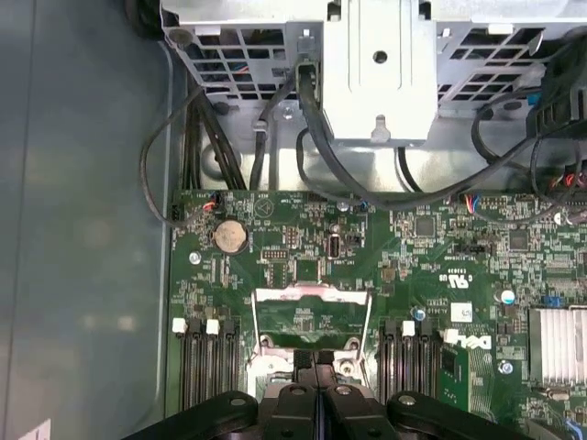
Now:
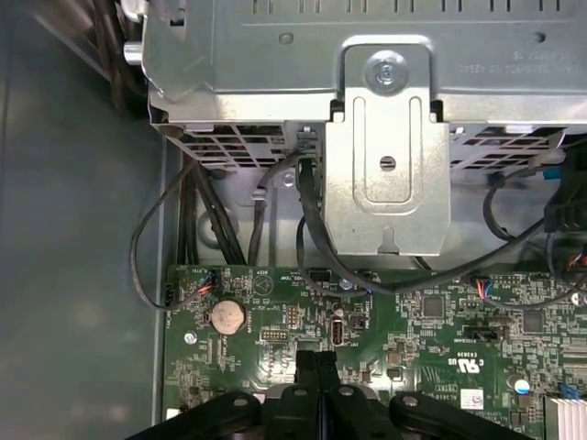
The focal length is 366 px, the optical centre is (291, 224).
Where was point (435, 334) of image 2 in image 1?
[426, 252]
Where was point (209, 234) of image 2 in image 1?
[213, 165]
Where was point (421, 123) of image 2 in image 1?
[411, 21]
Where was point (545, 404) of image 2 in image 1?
[529, 316]
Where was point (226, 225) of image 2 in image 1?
[229, 155]
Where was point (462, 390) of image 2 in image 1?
[452, 304]
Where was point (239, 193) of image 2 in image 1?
[241, 128]
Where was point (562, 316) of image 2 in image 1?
[546, 235]
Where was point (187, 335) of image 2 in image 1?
[192, 255]
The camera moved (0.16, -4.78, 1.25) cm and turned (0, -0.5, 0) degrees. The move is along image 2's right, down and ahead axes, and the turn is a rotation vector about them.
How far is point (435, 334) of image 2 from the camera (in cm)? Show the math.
In image 1: (426, 252)
Lens distortion: small
Corrected for the turn = (426, 252) rotated by (0, 0.5, 0) degrees = (430, 252)
Disparity in y = 252 - 334 = -82 px
Pixels from centre = 252 - 224 = 28 px
Depth = (focal length * move down - pixels from centre * move ahead) / disparity = (366 * (-4.78) - 28 * 1.25) / (-82) = (-1749.48 - 35) / (-82) = -1784.48 / (-82) = 21.8 cm
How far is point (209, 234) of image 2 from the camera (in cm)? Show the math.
In image 1: (213, 165)
Lens distortion: small
Corrected for the turn = (213, 165) rotated by (0, 0.5, 0) degrees = (216, 165)
Disparity in y = 165 - 234 = -69 px
Pixels from centre = 165 - 224 = -59 px
Depth = (focal length * move down - pixels from centre * move ahead) / disparity = (366 * (-4.78) - (-59) * 1.25) / (-69) = (-1749.48 - (-73.75)) / (-69) = -1675.73 / (-69) = 24.3 cm
